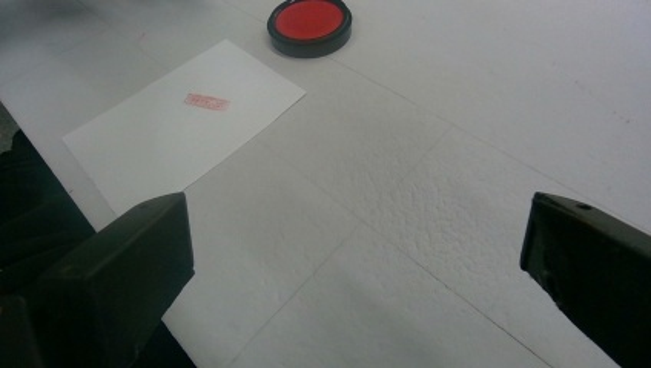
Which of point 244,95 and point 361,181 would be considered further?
point 244,95

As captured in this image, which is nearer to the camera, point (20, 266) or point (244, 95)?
point (20, 266)

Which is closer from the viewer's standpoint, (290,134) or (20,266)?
(20,266)

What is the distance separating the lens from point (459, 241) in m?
0.177

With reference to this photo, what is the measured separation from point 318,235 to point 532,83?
18.4 cm

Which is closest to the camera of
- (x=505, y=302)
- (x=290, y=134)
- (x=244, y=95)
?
(x=505, y=302)

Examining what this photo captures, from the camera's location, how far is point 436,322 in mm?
157

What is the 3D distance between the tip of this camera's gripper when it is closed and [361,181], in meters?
0.089

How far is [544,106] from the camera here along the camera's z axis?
220mm

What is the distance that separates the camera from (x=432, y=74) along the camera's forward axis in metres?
0.243

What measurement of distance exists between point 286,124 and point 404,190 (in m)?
0.091

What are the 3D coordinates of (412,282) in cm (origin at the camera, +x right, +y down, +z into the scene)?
(4.4, 5.0, 16.8)

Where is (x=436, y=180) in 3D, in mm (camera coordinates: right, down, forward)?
(66, -2, 197)

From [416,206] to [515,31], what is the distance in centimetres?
18.1

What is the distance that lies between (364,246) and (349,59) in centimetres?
15.2

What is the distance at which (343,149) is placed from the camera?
0.214m

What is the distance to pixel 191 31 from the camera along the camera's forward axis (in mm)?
293

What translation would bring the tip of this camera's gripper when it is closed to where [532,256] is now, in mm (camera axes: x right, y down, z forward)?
(46, 13, -24)

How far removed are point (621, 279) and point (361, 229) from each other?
0.125 metres

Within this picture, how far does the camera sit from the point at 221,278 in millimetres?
176

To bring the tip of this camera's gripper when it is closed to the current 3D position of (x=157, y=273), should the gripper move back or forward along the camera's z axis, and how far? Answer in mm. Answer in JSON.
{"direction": "back", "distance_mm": 40}

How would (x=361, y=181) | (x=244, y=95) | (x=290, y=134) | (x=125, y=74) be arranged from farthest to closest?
(x=125, y=74)
(x=244, y=95)
(x=290, y=134)
(x=361, y=181)

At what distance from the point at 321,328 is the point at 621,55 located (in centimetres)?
28.0

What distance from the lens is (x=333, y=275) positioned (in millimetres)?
173

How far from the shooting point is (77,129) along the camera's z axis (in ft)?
0.789

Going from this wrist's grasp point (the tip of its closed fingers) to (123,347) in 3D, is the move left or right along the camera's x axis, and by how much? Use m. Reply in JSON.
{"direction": "left", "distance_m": 0.047}

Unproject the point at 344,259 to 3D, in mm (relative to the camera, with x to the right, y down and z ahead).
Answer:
(10, 41, 176)
